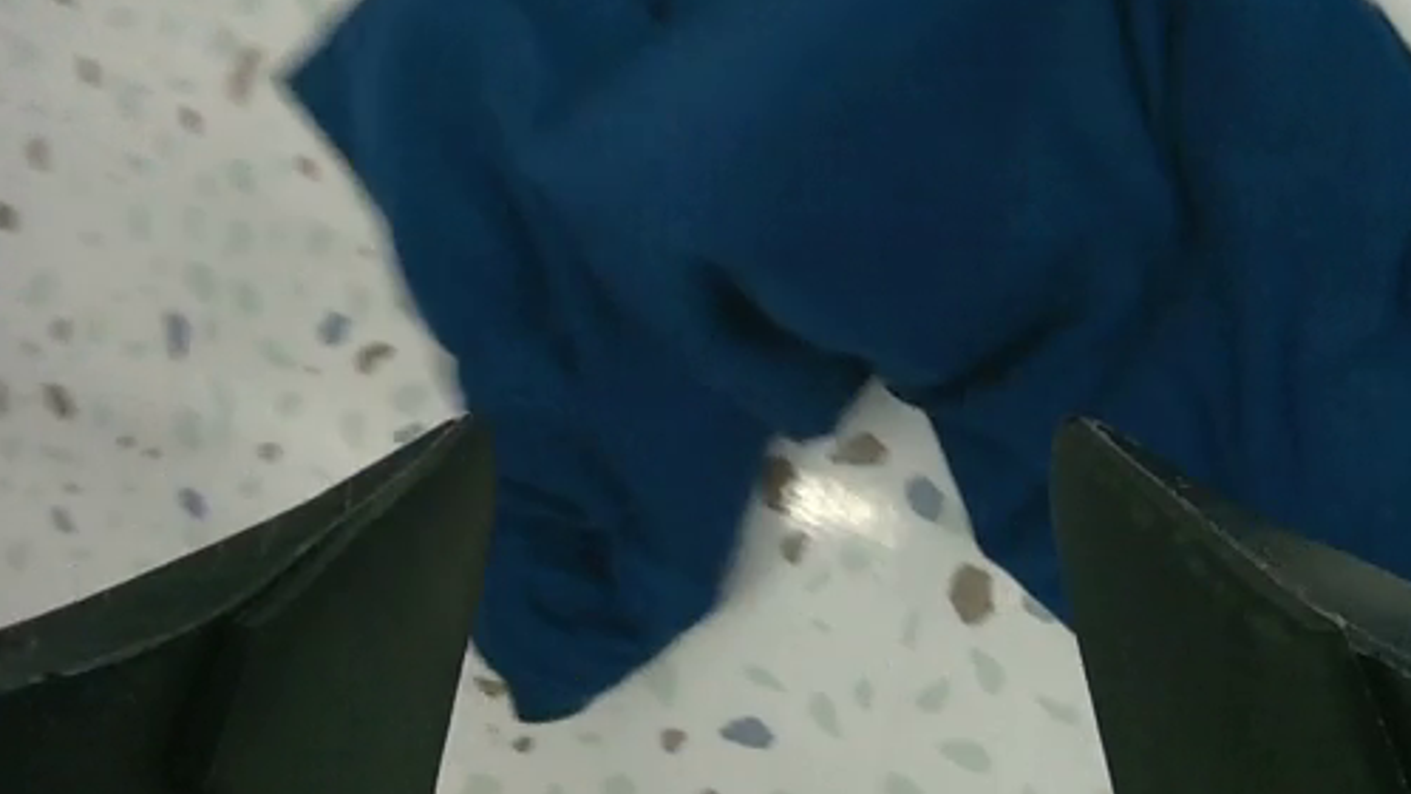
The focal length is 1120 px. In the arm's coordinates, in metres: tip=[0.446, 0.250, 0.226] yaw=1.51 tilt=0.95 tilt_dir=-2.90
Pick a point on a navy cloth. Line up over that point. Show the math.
Navy cloth: pixel (956, 94)
Going straight down, the gripper lands at: (1021, 382)
Gap right in the image ≈ -0.012 m
Gap up in the image ≈ 0.077 m
Image right, in the arm's axes = (cos(yaw), sin(yaw)) = (cos(1.51), sin(1.51)) = (0.061, 0.998)
Image up, in the arm's axes = (-sin(yaw), cos(yaw)) = (-0.998, 0.061)
Move = gap right × image right + gap up × image up = -0.012 × (0.061, 0.998) + 0.077 × (-0.998, 0.061) = (-0.078, -0.007) m
New position = tip + move = (0.446, 0.250) + (-0.078, -0.007) = (0.368, 0.243) m
Length of the move = √((-0.078)² + (-0.007)²) = 0.078 m
Lined up already (within 0.02 m)? 0.078 ≥ 0.02, so no
